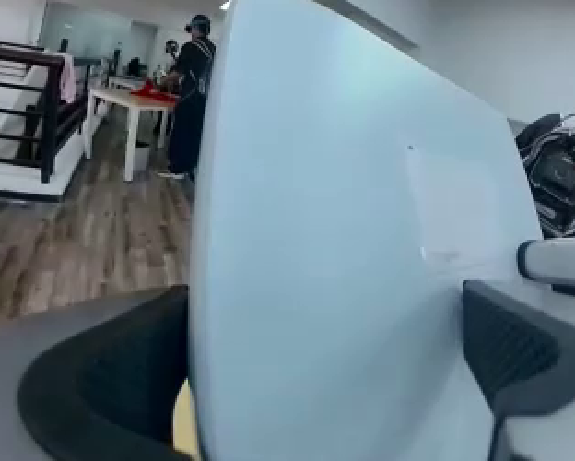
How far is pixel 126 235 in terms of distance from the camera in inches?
72.11

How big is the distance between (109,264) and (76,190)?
3.359 ft

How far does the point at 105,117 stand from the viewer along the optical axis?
429.7cm

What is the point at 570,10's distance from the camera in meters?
1.265

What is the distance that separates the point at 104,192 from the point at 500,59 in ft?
13.494

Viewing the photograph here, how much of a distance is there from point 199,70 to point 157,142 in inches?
68.53

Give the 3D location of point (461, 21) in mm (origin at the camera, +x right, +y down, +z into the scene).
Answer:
(2027, -2377, 2219)

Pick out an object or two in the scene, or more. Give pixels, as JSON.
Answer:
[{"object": "folder", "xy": [340, 279]}]

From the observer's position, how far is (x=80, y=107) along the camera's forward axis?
2.635 meters

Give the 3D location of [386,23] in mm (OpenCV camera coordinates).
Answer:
(1025, -2197, 2288)

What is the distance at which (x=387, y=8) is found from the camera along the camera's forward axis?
7.213ft

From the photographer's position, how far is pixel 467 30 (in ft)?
7.238

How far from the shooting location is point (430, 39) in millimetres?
2619

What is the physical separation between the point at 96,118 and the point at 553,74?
5.990 metres

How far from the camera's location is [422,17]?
2.441 m
